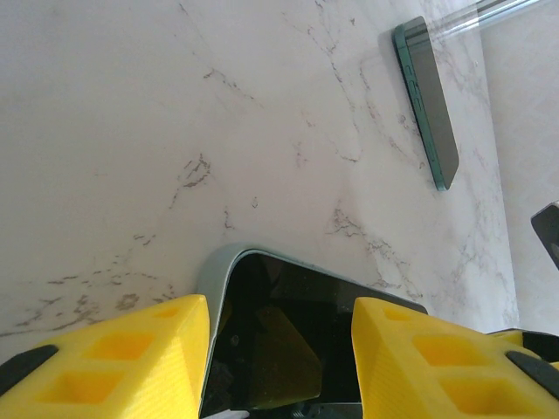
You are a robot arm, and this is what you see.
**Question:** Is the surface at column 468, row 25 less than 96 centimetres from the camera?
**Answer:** yes

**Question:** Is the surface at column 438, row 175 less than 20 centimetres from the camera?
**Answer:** no

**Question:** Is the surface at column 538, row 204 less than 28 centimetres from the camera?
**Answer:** no

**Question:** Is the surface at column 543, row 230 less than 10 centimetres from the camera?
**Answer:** no

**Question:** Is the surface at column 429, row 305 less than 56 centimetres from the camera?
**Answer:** yes

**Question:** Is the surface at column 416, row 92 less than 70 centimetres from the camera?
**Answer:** yes

